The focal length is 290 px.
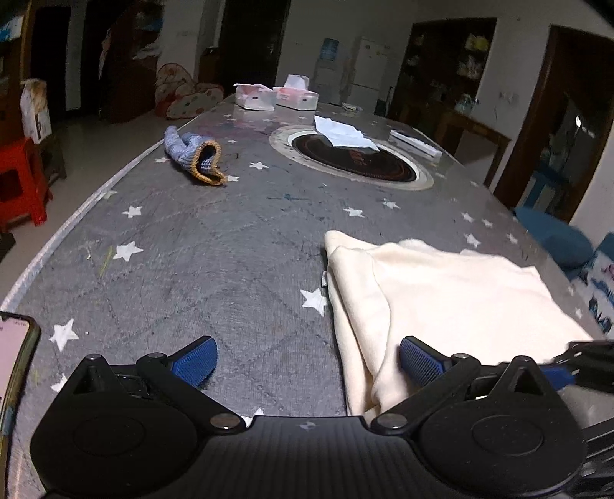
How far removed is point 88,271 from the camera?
0.574ft

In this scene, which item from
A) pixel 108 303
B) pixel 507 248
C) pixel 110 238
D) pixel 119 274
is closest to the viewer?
pixel 108 303

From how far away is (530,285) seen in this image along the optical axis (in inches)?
9.33

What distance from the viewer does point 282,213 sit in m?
0.28

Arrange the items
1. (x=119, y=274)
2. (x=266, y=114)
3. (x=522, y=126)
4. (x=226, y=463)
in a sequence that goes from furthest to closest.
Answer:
(x=522, y=126) > (x=266, y=114) > (x=119, y=274) > (x=226, y=463)

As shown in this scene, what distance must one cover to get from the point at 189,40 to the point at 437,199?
4186mm

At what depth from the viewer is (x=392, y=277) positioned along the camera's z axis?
7.87 inches

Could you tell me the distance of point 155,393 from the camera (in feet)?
0.25

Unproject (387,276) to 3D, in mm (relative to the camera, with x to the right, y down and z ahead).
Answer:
(56, 5, 200)

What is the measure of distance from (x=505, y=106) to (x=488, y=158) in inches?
22.56

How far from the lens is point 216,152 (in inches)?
11.07

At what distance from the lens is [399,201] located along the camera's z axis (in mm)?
364

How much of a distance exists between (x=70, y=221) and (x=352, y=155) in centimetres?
45.7

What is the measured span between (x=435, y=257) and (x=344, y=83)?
4.76 m

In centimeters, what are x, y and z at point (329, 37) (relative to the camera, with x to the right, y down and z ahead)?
(33.1, -375.9, 347.9)

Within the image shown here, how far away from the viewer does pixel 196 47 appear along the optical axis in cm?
278.6

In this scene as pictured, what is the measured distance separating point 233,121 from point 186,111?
116.55 inches

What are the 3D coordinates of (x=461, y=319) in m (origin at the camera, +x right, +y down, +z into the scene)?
(0.108, 0.035, 0.180)

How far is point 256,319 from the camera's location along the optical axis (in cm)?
17.9

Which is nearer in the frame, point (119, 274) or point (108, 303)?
point (108, 303)

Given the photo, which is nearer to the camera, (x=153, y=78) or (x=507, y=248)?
(x=507, y=248)

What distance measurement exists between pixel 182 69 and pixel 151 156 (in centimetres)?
391.1

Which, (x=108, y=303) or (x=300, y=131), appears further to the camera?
(x=300, y=131)
